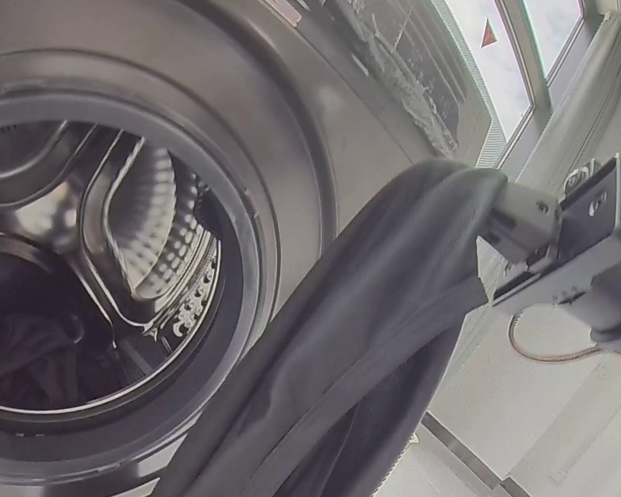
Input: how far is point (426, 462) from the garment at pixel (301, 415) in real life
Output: 1964 millimeters
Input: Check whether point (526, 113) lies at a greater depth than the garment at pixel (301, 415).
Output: yes
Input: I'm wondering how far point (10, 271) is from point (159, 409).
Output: 305 millimeters
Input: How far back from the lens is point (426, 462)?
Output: 1704 millimeters
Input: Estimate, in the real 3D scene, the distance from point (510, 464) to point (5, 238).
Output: 2589 millimeters
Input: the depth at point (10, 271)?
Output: 416 millimeters
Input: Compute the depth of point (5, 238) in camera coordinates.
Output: 401 millimeters
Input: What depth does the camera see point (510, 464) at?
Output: 1898 millimeters
